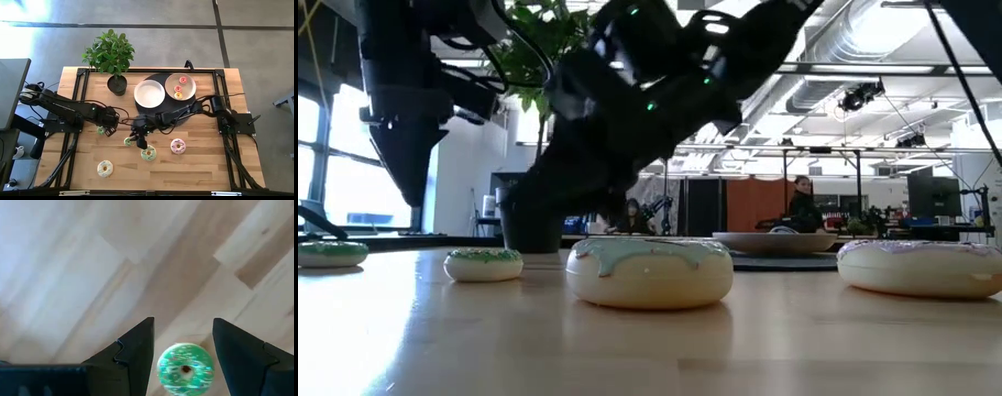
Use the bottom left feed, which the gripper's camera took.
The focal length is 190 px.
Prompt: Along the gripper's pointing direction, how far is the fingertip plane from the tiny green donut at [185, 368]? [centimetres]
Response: The tiny green donut at [185, 368] is 3.4 centimetres ahead.

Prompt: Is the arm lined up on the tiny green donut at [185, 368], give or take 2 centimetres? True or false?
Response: false

